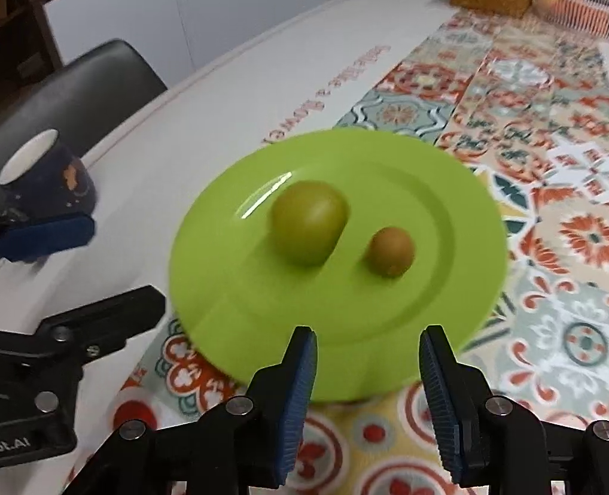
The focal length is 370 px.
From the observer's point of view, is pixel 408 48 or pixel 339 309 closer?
pixel 339 309

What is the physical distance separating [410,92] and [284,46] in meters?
0.26

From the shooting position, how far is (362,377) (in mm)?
169

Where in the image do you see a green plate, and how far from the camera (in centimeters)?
[255,304], 22.2 centimeters

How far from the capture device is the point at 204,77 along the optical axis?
1.610 ft

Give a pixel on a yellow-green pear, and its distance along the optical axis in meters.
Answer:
[309, 222], 0.213 meters

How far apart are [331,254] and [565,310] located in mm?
154

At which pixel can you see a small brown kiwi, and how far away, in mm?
(391, 251), 204 mm

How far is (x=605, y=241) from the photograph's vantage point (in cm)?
20.4

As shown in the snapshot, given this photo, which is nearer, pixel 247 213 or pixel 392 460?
pixel 392 460

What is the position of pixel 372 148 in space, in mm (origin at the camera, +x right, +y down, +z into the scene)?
(52, -78, 281)

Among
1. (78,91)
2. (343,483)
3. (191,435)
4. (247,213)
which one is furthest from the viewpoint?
(78,91)

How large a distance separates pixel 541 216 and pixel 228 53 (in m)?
0.53

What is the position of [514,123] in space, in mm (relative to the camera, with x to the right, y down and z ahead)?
(203, -124, 307)

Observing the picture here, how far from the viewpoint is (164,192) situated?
32.3 cm

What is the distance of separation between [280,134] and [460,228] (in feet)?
0.67

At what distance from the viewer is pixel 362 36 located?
1.660 feet

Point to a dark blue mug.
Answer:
(49, 179)

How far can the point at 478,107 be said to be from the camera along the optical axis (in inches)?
13.08

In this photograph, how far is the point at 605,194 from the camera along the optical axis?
231mm

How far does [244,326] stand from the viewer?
0.678 ft
